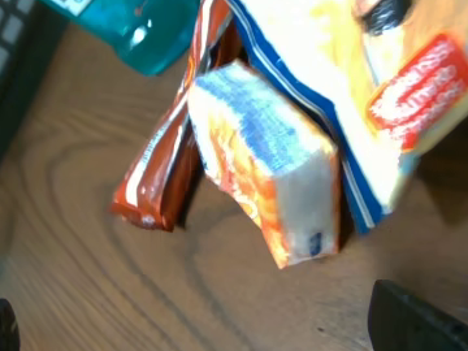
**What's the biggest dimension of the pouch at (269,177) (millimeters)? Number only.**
82

